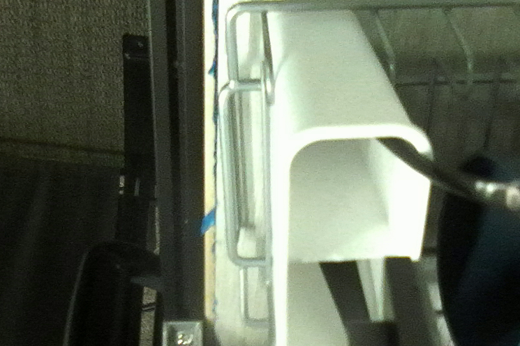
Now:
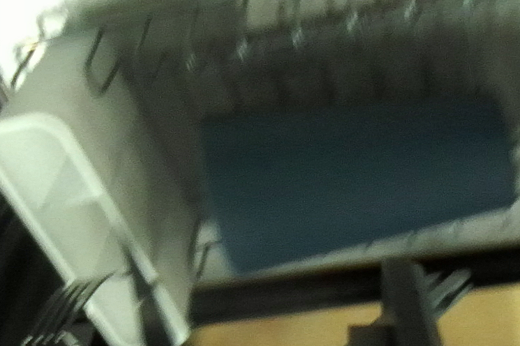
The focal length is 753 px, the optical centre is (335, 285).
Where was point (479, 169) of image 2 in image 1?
out of view
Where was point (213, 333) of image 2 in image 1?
out of view
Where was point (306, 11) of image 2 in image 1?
out of view
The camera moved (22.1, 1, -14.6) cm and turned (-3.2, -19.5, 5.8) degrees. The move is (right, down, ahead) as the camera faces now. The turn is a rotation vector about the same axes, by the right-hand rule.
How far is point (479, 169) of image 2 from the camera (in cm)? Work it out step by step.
Same point in image 1: out of view, so can't triangulate
Estimated depth ≈ 36.7 cm
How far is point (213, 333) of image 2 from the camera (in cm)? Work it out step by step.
Same point in image 1: out of view, so can't triangulate
Estimated depth ≈ 56.9 cm
